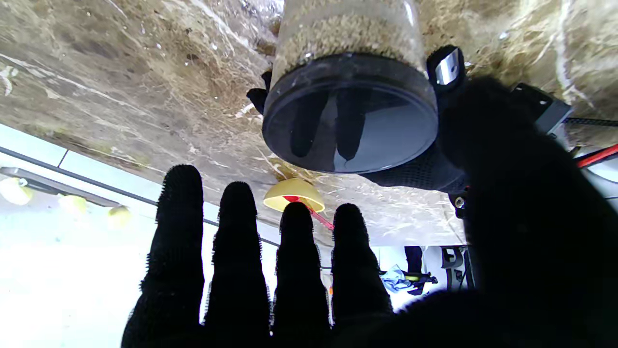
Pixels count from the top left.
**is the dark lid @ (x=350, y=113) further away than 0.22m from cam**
nope

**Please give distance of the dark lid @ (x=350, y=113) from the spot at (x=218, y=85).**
Close to 0.176m.

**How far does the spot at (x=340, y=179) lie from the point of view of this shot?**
Somewhere near 0.419m.

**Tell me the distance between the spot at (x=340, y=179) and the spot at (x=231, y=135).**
Looks like 0.184m.

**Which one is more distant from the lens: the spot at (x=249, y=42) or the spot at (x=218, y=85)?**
I'd go with the spot at (x=218, y=85).

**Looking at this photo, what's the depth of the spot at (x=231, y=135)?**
I'd estimate 0.328m.

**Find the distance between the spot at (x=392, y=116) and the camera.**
I'd say 0.115m.

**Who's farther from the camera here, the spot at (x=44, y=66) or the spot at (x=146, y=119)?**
The farther one is the spot at (x=146, y=119).

